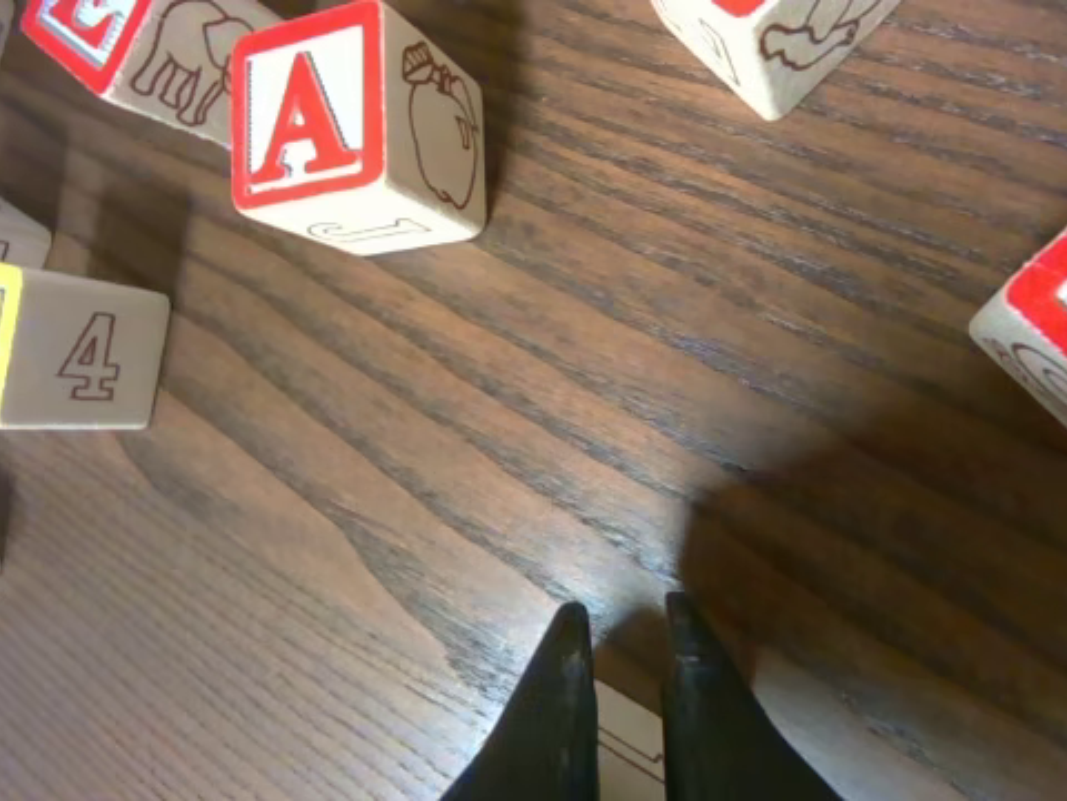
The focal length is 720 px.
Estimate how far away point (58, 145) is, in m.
0.173
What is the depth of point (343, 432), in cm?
14.0
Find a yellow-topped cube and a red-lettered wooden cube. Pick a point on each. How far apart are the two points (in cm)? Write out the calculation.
Yellow-topped cube: at (38, 343), depth ~ 13.4 cm
Red-lettered wooden cube: at (359, 121), depth ~ 10.5 cm
Difference across the image ~ 7.6 cm
Depth difference = 13.4 - 10.5 = 2.9 cm
Straight-line distance = sqrt(difference across the image**2 + depth difference**2) = sqrt(7.6**2 + 2.9**2) = 8.1 cm
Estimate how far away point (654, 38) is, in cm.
12.2
